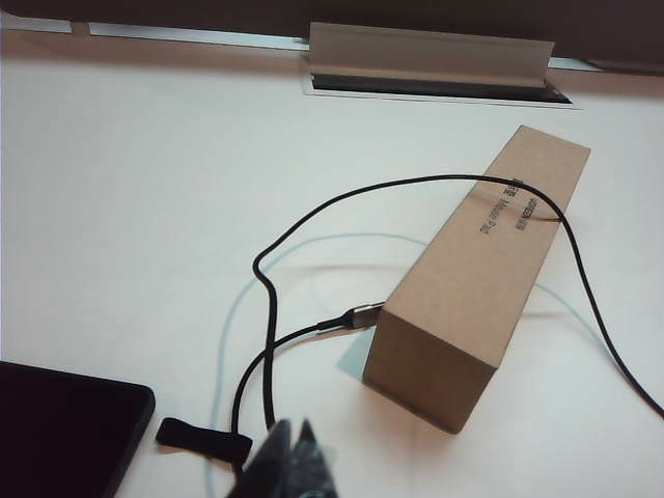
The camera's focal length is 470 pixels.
Which one's nearer, the surface at [445, 372] or the surface at [363, 62]?
=> The surface at [445, 372].
The surface at [341, 187] is it farther from camera than the surface at [272, 369]? Yes or no?
=> Yes.
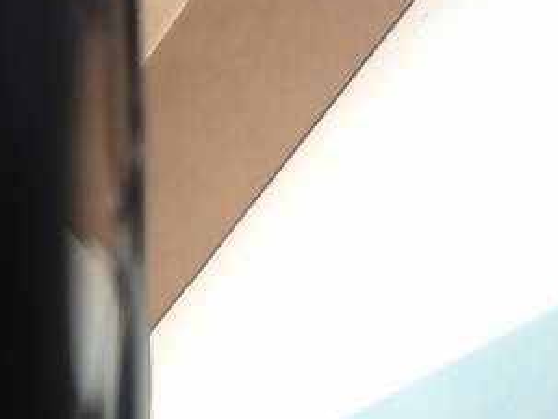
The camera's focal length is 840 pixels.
Which one's nearer, the surface at [379, 418] or the surface at [336, 19]?
=> The surface at [379, 418].
The surface at [419, 284] is it farther from camera than the surface at [190, 25]? Yes or no?
=> No.
